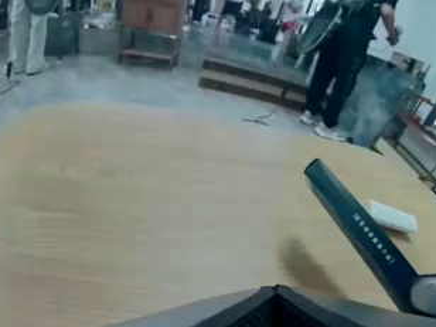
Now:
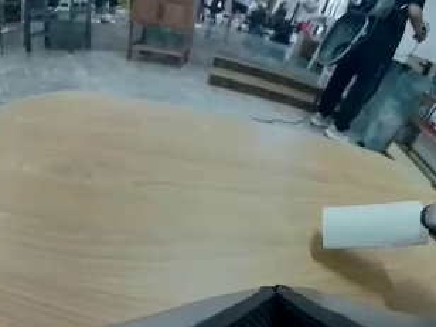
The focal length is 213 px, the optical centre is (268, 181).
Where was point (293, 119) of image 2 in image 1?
[284, 118]
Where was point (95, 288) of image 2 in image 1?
[157, 268]
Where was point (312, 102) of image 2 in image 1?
[301, 101]
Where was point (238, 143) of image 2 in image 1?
[248, 147]
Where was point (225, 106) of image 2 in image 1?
[218, 108]
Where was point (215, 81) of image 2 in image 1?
[206, 83]
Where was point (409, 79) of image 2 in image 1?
[394, 77]
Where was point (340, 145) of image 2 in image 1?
[330, 142]
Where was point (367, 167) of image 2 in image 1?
[357, 164]
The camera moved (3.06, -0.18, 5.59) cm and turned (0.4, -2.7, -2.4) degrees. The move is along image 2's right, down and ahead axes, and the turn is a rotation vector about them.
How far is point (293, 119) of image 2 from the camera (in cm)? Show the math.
Same point in image 1: (284, 118)
Lens distortion: small
Without the rotation = (284, 118) rotated by (-0.4, 2.7, 2.4) degrees = (297, 120)
Disparity in x = 297 - 293 = 4 px, too small to triangulate
Depth by eye ≈ 177.9 cm
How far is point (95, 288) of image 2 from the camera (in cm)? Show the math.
Same point in image 1: (157, 268)
Lens distortion: too large to triangulate
Depth by eye ≈ 12.2 cm
